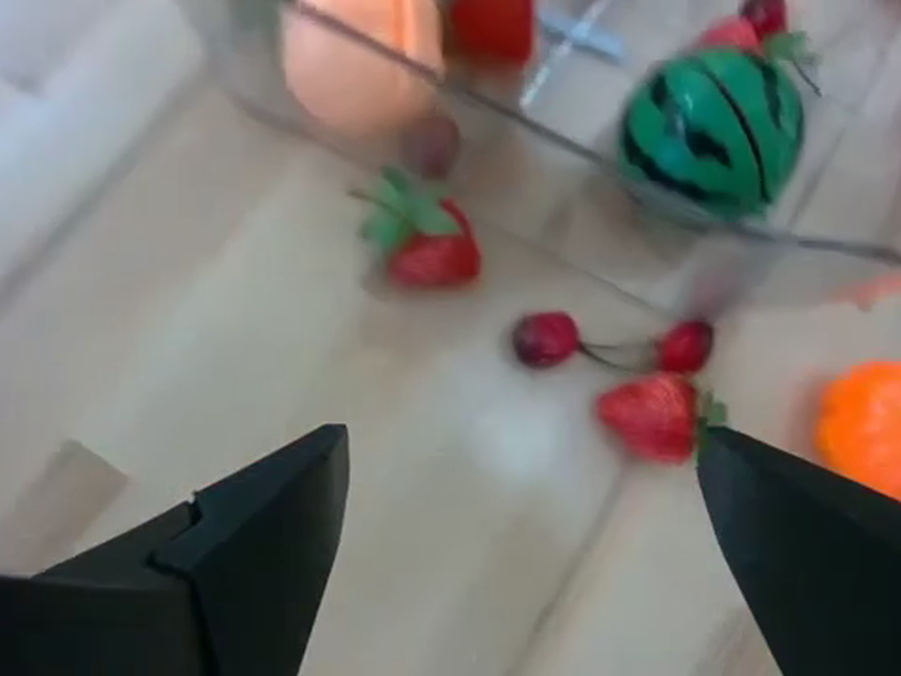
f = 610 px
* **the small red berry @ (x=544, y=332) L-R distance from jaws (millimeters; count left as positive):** -15
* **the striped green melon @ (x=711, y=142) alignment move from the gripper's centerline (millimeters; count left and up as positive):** -64, 50
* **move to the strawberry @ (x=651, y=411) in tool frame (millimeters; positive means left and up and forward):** -50, -35, 89
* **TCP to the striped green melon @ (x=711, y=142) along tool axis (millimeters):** 101
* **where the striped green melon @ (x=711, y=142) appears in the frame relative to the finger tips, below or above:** above
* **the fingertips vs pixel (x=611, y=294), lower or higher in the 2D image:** lower
